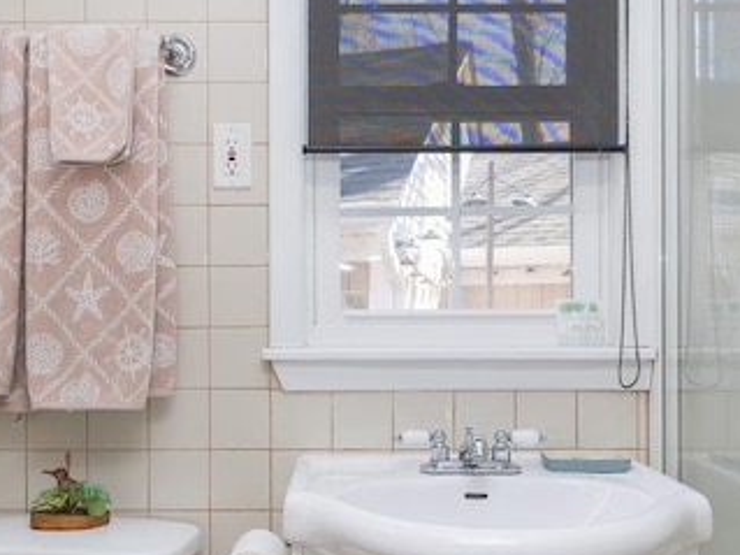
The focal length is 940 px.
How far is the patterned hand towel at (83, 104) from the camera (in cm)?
156.2
